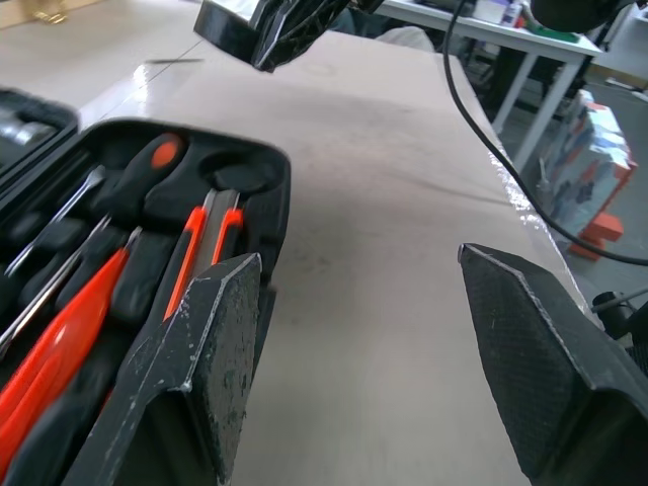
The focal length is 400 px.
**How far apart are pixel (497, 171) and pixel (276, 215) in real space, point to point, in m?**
My estimate is 0.258 m.

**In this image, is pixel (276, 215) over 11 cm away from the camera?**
Yep.

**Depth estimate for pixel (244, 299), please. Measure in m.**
About 0.083 m from the camera.

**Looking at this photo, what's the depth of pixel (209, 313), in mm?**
Maybe 67 mm.

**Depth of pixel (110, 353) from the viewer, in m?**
I'd estimate 0.161 m.

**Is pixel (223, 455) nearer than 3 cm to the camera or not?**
Nope.

